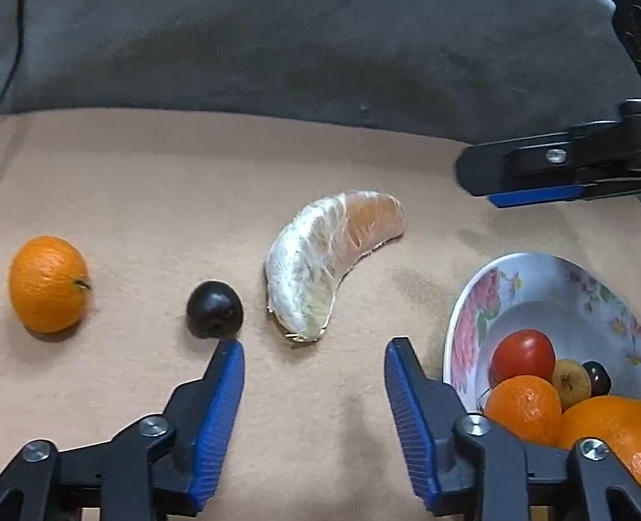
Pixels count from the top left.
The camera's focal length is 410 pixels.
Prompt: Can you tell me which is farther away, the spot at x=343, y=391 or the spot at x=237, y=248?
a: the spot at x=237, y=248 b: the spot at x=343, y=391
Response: a

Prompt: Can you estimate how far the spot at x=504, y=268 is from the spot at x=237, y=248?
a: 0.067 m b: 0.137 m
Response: b

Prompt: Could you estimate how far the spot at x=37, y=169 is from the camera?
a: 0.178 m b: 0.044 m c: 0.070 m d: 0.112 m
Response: a

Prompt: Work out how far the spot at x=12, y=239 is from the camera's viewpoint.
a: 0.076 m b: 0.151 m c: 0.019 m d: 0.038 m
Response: b

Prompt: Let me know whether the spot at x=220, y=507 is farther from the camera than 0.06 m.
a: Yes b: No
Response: a

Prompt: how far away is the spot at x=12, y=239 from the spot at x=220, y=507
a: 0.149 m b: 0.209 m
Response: a

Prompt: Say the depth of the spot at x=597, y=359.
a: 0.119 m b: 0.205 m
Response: b

